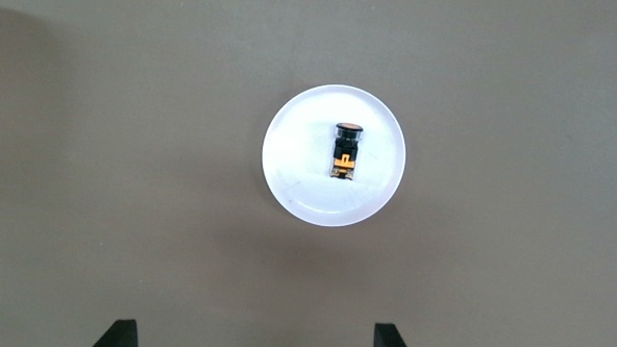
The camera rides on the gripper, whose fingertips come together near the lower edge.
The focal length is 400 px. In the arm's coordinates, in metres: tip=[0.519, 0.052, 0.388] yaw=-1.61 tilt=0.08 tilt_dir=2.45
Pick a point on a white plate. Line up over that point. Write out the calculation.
White plate: at (298, 143)
Where the gripper would land: (289, 178)
Offset right in the image ≈ 0.013 m
Offset up in the image ≈ 0.048 m
Image right, in the arm's axes = (cos(yaw), sin(yaw)) = (cos(-1.61), sin(-1.61)) = (-0.039, -0.999)
Image up, in the arm's axes = (-sin(yaw), cos(yaw)) = (0.999, -0.039)
Move = offset right * image right + offset up * image up = 0.013 * (-0.039, -0.999) + 0.048 * (0.999, -0.039) = (0.047, -0.015) m
New position = tip + move = (0.519, 0.052) + (0.047, -0.015) = (0.566, 0.037) m
Length of the move = sqrt(0.047^2 + (-0.015)^2) = 0.049 m
Lined up before moving (within 0.02 m)? 0.049 >= 0.02, so no
